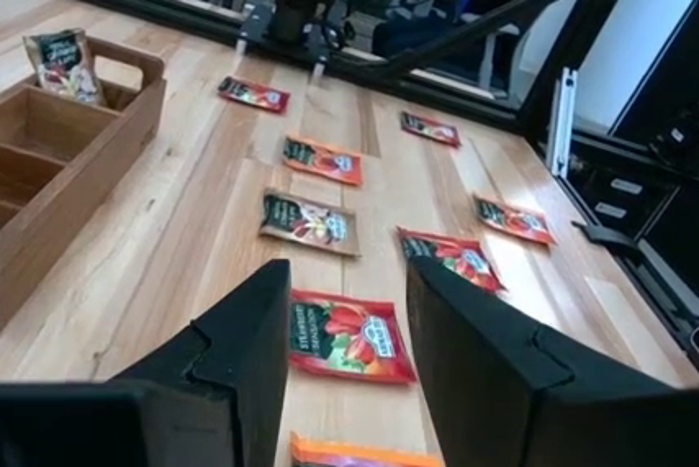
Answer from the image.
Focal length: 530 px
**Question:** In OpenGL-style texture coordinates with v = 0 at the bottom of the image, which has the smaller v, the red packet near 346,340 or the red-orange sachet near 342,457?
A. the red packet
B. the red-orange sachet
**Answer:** B.

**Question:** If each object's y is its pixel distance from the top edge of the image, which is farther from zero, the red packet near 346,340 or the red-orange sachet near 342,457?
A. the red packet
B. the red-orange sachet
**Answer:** B.

